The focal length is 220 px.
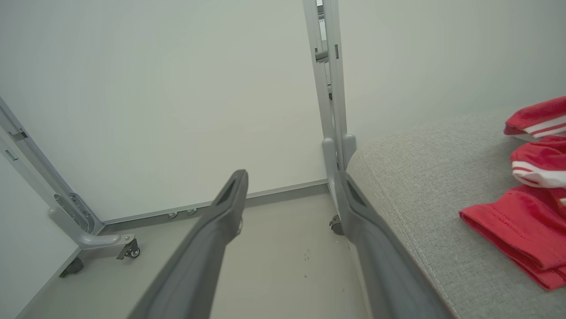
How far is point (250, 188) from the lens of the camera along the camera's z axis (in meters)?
0.793

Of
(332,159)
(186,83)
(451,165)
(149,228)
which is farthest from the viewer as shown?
(149,228)

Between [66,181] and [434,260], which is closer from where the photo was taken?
[434,260]

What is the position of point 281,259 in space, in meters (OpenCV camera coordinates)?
(-0.001, 0.293, 0.627)

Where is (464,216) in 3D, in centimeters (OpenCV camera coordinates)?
(18.5, 5.9, 21.3)

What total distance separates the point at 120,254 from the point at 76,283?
0.200 m

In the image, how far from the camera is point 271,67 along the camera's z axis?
60.1 cm

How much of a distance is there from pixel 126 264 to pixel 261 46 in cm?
85.0

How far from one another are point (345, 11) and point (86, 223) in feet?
3.747

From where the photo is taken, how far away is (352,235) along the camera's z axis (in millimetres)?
86

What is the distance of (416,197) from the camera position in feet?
0.878

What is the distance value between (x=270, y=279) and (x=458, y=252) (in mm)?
493

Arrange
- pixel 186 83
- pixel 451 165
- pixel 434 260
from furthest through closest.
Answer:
pixel 186 83 > pixel 451 165 > pixel 434 260

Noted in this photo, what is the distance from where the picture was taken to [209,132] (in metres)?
0.690

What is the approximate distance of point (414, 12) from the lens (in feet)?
1.760

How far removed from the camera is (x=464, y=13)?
1.752 feet

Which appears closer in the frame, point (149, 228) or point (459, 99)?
point (459, 99)

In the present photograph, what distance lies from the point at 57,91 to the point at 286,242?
828 millimetres

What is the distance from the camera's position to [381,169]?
13.54 inches

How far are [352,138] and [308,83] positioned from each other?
0.222 m

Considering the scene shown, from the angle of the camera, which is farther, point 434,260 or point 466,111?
point 466,111

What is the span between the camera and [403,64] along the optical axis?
1.955ft

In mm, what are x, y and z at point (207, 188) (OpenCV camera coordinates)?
(-272, 108, 793)
